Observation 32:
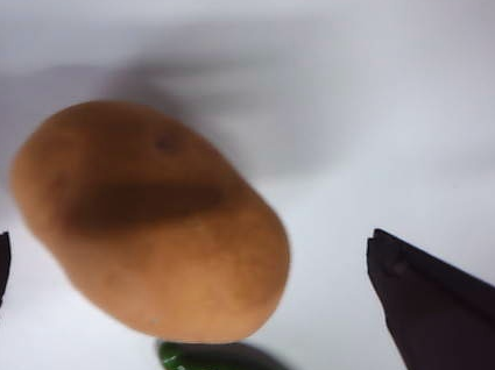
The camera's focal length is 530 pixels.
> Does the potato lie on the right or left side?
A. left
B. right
A.
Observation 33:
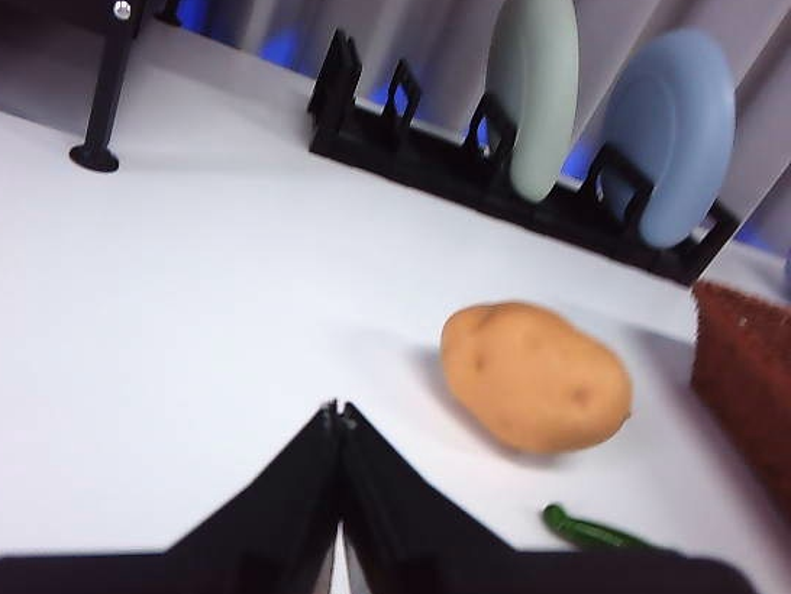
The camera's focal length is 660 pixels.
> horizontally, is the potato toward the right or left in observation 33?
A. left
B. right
B.
